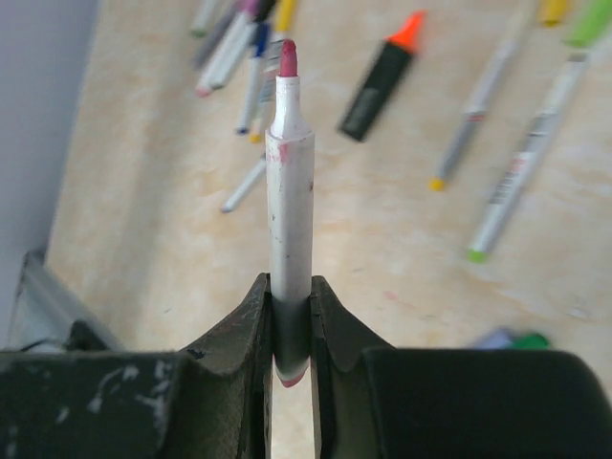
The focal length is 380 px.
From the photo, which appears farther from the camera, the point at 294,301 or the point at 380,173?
the point at 380,173

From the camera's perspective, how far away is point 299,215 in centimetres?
9.6

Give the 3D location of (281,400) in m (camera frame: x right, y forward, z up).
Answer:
(-0.021, 0.329, -0.148)

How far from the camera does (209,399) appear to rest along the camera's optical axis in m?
0.04

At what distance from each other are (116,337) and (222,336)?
1.527 ft

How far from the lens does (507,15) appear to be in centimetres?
23.9

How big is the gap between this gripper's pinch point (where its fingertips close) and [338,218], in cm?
16.0

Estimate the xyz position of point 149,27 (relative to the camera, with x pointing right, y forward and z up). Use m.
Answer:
(-0.194, 0.461, 0.255)

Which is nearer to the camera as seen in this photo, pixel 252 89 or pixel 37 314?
pixel 252 89

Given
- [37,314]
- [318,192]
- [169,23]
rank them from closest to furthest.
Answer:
[318,192], [169,23], [37,314]

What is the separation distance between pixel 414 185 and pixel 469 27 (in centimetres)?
11.2

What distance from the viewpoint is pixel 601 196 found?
20.9 centimetres

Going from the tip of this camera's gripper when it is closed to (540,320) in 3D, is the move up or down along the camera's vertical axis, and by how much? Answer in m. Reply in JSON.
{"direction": "down", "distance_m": 0.033}

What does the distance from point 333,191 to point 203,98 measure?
0.642ft

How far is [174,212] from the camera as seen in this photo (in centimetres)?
42.1

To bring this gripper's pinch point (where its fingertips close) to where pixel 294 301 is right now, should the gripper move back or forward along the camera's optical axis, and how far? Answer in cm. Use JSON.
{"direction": "back", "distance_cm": 3.7}

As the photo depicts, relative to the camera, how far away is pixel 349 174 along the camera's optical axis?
0.30m

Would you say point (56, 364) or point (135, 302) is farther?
point (135, 302)

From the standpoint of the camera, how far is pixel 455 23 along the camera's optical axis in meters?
0.26

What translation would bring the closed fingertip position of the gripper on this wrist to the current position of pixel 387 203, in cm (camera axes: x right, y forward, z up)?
(6.5, 13.1, 4.2)

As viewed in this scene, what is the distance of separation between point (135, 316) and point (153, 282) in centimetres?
5.7

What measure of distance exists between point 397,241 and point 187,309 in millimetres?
244

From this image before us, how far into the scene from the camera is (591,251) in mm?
211

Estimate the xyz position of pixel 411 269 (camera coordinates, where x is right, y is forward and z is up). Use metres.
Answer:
(0.076, 0.268, -0.026)

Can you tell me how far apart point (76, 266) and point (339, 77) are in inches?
18.44

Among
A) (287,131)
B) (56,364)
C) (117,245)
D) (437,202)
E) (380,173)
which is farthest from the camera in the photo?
(117,245)

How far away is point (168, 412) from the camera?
0.103 ft
